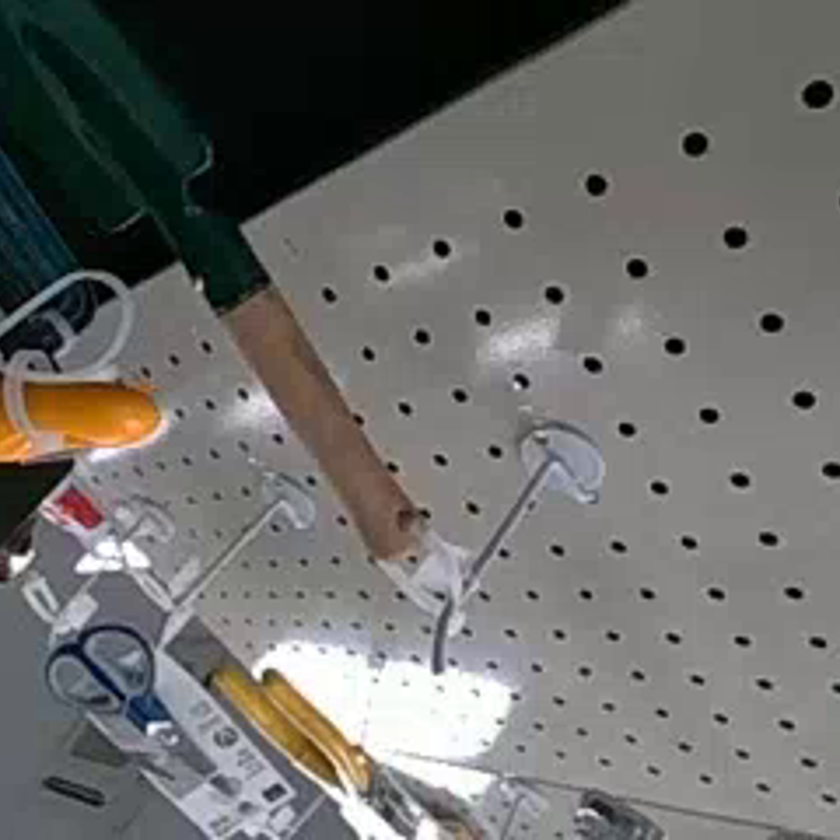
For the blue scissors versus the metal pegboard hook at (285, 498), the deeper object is the blue scissors.
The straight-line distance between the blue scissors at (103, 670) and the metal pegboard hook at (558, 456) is 37 cm.
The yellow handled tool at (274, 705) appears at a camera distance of 38 cm.
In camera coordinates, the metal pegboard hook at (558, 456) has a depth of 29 cm.
